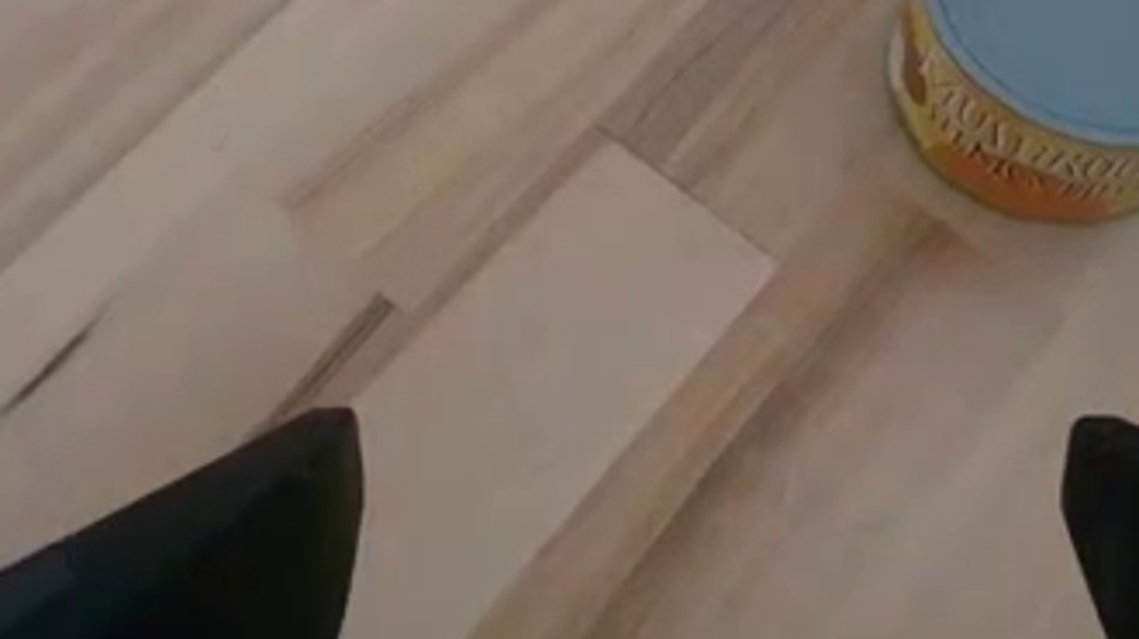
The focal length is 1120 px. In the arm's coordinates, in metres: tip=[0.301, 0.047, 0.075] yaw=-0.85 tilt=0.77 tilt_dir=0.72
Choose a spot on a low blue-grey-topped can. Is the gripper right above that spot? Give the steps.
Low blue-grey-topped can: at (1109, 18)
Going straight down, the gripper lands at: (704, 605)
Gap right in the image ≈ 0.071 m
Gap up in the image ≈ 0.092 m
Image right, in the arm's axes = (cos(yaw), sin(yaw)) = (cos(-0.85), sin(-0.85)) = (0.660, -0.751)
Image up, in the arm's axes = (-sin(yaw), cos(yaw)) = (0.751, 0.660)
Move = gap right * image right + gap up * image up = 0.071 * (0.660, -0.751) + 0.092 * (0.751, 0.660) = (0.116, 0.007) m
Goal = tip + move = (0.301, 0.047) + (0.116, 0.007) = (0.417, 0.054) m
Length of the move = sqrt(0.116^2 + 0.007^2) = 0.116 m
Lined up (within 0.02 m)? 0.116 >= 0.02, so no
